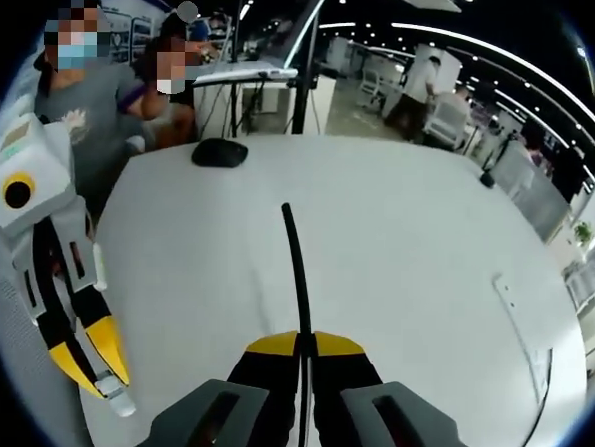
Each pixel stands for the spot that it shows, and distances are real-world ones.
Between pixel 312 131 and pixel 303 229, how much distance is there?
176.7cm

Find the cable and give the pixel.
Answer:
(295,251)

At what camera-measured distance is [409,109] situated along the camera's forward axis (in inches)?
99.05

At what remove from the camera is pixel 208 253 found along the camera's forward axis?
206mm

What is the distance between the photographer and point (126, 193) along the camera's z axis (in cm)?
25.0

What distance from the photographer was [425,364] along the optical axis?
5.65 inches

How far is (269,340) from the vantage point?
0.09m

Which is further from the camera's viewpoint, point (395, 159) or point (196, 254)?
point (395, 159)

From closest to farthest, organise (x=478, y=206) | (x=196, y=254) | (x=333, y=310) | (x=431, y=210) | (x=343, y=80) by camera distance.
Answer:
(x=333, y=310), (x=196, y=254), (x=431, y=210), (x=478, y=206), (x=343, y=80)

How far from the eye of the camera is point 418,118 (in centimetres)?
245.2

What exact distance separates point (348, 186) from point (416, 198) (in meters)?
0.14

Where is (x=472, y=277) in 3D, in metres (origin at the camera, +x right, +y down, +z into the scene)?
(0.260, 0.078, 0.227)

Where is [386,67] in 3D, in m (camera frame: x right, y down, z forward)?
(1.939, -3.432, 3.403)

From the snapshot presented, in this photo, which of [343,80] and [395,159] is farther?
[343,80]

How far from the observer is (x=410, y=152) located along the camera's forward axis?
50.3 cm

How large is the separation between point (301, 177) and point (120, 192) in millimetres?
300

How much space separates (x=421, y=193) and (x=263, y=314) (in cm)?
35.3

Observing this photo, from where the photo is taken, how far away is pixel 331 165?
14.37 inches
